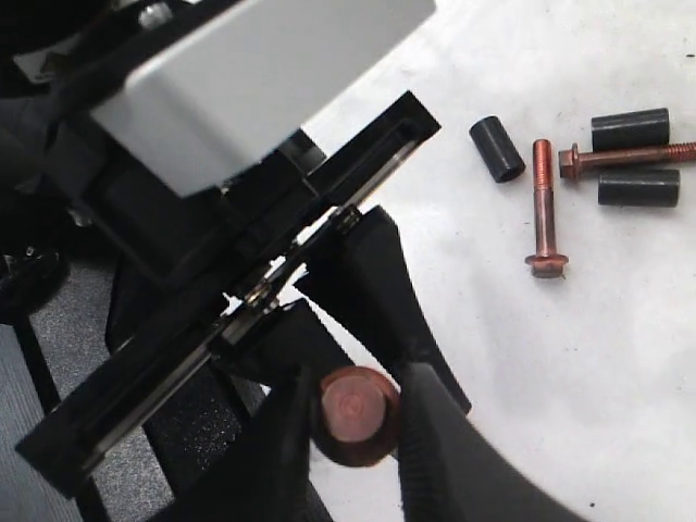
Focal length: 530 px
Is the counter near (566, 381) farther from the camera than point (314, 128), or is it the other way around? Answer: point (314, 128)
What's the camera's distance to the bolt near (353, 418)? Answer: approx. 0.098m
Tell me how far it is between the bolt near (353, 418) and the counter near (566, 381). Answer: approx. 0.194m
Depth of point (108, 462) from the viewer? Answer: approx. 0.354m
What distance is point (237, 479) from the camera at? Answer: approx. 0.074m
Of the two, point (396, 468) and point (505, 442), which is closest to the camera? Answer: point (396, 468)
Tell me the distance between the camera and point (387, 81). Answer: approx. 0.327m
Please verify whether the lens is less than 0.04m from point (246, 492). Answer yes or no. Answer: no
